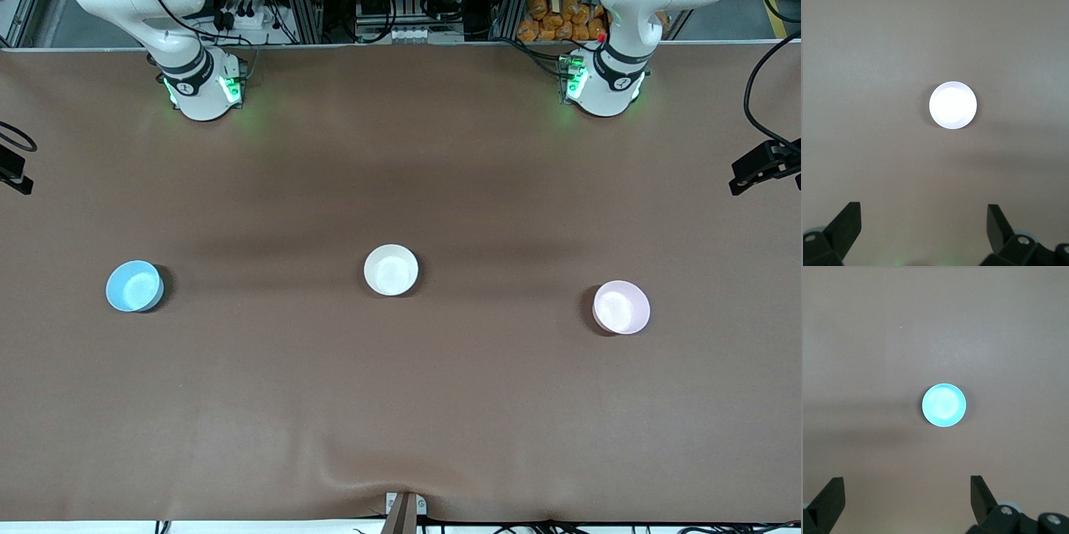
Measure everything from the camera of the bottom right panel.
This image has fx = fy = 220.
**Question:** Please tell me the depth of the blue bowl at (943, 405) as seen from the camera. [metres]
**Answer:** 0.626m

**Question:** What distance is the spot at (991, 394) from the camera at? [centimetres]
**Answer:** 63.4cm

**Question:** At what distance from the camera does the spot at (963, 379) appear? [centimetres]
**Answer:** 62.6cm

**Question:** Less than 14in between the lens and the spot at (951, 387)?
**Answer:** no

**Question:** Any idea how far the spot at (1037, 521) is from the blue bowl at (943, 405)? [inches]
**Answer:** 20.6in

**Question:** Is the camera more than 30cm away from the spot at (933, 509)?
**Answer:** yes

